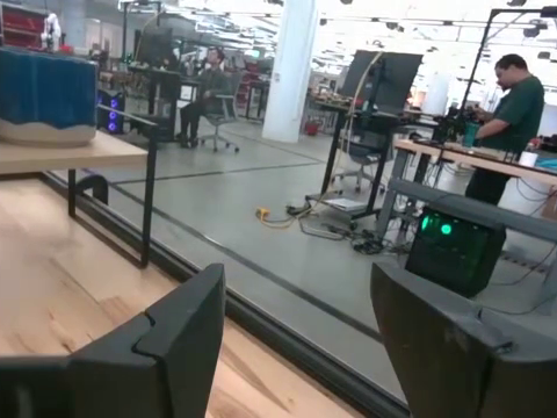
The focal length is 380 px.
<question>Need to know how much deeper point (12, 218) is than the shelf at pixel (6, 151). Answer in metres. Answer in a sentence.</question>
<answer>Seen from the camera, point (12, 218) lies further off than the shelf at pixel (6, 151) by about 0.19 meters.</answer>
<question>depth from camera for point (309, 325)
Answer in metres. Answer in a sentence.</question>
<answer>The camera sees point (309, 325) at a depth of 1.89 meters.</answer>
<question>I need to know: is point (229, 84) nearer the camera than point (352, 96) is?</question>
<answer>No</answer>
<question>Say whether point (19, 31) is located less than 3 meters from the camera that shot this.</question>
<answer>No</answer>
